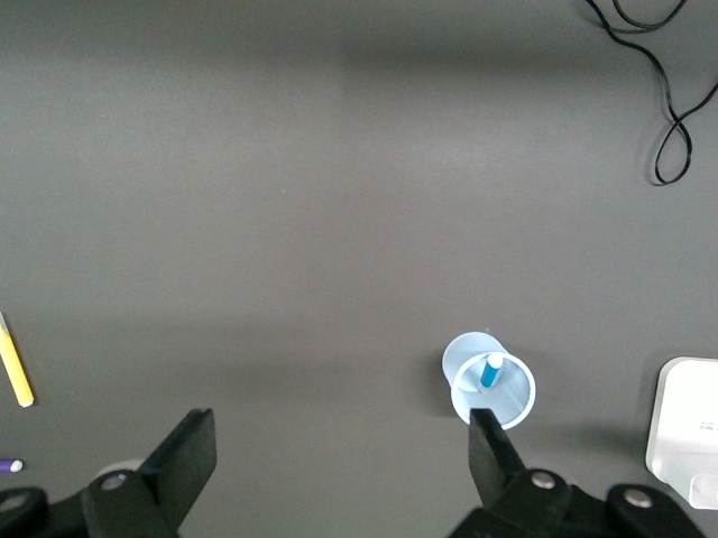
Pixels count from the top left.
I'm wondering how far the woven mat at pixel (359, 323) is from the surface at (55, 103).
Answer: I can't tell, because I don't see any woven mat.
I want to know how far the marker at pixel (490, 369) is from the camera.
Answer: 472 millimeters.
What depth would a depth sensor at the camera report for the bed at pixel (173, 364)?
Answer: This image doesn't seem to have a bed in it.
